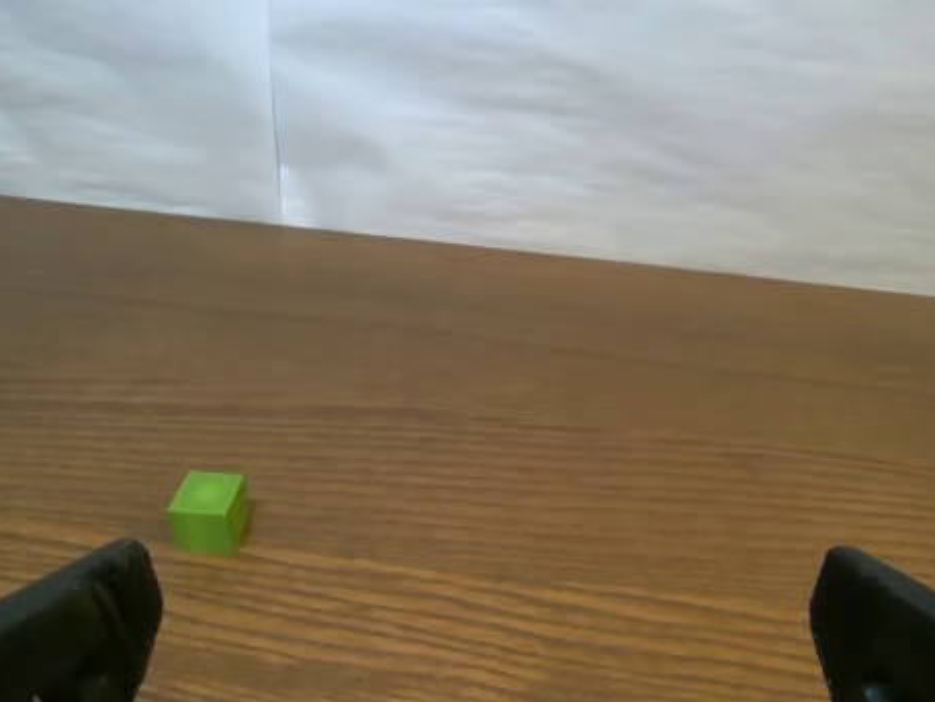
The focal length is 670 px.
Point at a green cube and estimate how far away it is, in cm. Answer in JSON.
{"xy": [209, 510], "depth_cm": 30.0}
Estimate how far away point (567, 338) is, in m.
0.504
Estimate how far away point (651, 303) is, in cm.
56.5
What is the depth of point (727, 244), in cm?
61.5
